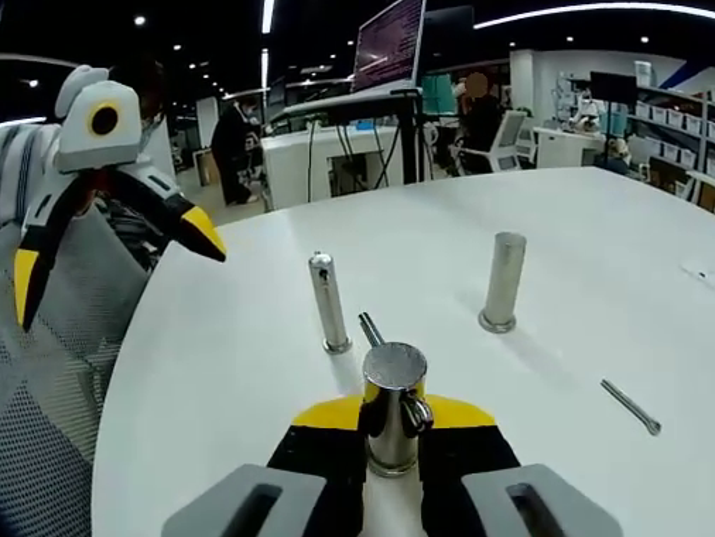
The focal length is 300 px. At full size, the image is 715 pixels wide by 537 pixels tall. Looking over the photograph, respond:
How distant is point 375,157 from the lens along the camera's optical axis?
6.464 ft

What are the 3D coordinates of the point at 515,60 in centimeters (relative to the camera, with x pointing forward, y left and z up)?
(407.7, -289.8, 397.6)

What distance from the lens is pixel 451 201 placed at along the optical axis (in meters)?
0.434

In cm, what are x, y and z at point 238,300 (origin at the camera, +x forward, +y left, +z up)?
(25.1, 10.6, -2.8)

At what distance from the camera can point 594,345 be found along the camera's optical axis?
0.151 m

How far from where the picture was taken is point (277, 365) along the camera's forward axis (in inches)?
7.08

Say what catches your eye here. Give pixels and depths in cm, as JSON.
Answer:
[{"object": "metal pin", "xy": [394, 369], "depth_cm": 8.6}]

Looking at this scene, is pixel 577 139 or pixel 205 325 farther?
pixel 577 139

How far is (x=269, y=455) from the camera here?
123 millimetres

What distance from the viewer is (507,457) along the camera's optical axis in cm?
6.1

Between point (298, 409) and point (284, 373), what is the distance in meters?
0.030

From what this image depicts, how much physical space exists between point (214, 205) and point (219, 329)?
4037mm

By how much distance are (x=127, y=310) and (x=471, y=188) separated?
1.806ft

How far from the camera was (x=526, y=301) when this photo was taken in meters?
0.205

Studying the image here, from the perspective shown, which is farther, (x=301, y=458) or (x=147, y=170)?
(x=147, y=170)

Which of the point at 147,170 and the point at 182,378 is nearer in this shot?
the point at 182,378

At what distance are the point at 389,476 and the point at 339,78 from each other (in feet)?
18.716

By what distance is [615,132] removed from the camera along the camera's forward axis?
2.195 metres
